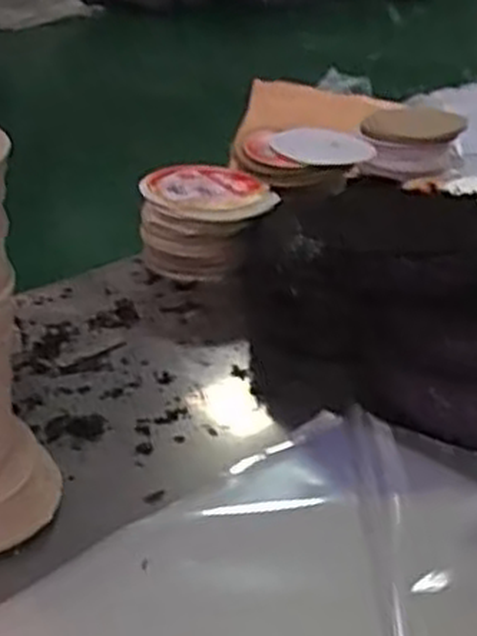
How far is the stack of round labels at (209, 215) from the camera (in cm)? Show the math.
Edges: (141, 201), (280, 200)
True size ≈ 17.6 cm
Apparent size = √((280 - 141)² + (201 - 200)²) = 139 px
Focal length ≈ 900 px
Depth = focal length · true size / apparent size = 900 · 17.6 / 139 = 114.0 cm
